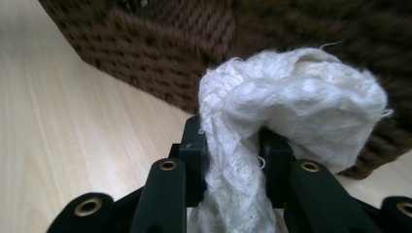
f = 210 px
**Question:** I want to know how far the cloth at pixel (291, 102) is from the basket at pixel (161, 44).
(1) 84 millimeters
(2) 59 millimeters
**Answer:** (1)

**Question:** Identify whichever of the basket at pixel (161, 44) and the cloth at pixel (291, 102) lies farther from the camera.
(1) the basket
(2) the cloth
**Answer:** (1)

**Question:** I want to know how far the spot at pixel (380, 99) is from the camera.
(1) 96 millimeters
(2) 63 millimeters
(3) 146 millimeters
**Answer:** (2)

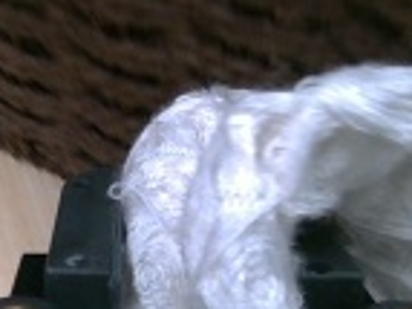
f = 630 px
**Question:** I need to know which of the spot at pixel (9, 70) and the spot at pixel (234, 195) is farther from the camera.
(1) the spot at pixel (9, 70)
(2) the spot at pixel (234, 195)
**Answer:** (1)

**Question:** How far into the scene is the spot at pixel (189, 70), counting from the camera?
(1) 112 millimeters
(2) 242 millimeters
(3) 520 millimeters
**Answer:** (1)

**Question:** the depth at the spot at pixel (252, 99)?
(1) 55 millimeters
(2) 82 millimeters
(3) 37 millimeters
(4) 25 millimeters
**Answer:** (2)

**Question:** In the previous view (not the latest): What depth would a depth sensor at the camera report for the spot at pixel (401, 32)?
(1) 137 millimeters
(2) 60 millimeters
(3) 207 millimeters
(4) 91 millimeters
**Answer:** (2)

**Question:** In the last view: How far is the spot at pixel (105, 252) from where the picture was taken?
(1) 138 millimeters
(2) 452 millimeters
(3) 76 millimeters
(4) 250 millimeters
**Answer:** (3)

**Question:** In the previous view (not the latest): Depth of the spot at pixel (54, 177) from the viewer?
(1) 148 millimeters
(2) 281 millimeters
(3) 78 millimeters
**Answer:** (1)

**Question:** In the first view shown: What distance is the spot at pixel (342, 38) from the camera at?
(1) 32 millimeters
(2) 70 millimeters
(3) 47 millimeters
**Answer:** (2)

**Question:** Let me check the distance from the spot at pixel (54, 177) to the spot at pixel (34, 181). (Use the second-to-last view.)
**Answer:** 14 millimeters.

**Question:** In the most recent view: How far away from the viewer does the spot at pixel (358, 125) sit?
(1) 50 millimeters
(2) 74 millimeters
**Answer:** (2)

